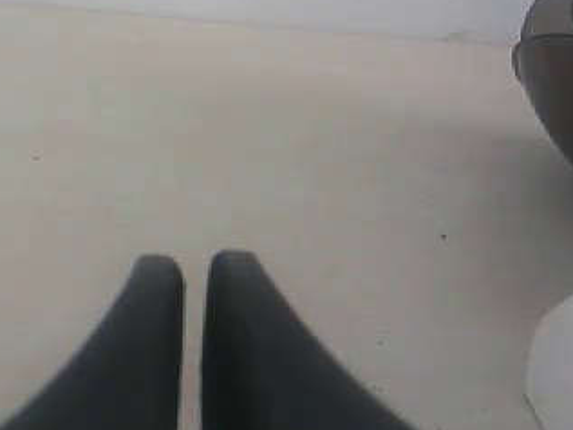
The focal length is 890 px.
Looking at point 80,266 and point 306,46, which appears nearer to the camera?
point 80,266

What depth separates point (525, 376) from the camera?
1.402 feet

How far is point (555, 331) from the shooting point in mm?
391

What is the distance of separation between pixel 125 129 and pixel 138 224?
89 millimetres

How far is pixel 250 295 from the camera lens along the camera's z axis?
104 mm

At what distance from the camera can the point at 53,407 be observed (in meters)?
0.078

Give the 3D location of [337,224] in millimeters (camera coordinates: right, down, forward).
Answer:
(27, 5, 488)

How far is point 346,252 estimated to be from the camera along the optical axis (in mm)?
472

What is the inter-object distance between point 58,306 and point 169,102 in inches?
7.74

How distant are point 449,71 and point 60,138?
310 mm

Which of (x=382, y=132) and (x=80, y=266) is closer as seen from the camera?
(x=80, y=266)

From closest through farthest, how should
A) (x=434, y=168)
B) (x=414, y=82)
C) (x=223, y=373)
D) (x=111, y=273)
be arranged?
(x=223, y=373) < (x=111, y=273) < (x=434, y=168) < (x=414, y=82)

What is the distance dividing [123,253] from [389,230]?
0.486 ft

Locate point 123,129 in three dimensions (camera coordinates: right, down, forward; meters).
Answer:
(-0.096, -0.050, 0.519)

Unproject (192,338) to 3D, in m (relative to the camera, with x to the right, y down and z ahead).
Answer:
(-0.013, 0.017, 0.122)

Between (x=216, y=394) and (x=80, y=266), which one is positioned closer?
(x=216, y=394)

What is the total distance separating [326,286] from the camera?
44.7 cm

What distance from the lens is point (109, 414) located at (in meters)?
0.077

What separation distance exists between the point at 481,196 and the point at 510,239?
0.128ft

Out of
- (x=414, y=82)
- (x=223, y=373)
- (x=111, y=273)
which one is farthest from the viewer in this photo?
(x=414, y=82)

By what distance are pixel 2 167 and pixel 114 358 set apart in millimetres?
405

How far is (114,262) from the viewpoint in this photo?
0.426 metres

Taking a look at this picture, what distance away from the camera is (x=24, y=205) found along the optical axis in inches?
17.54
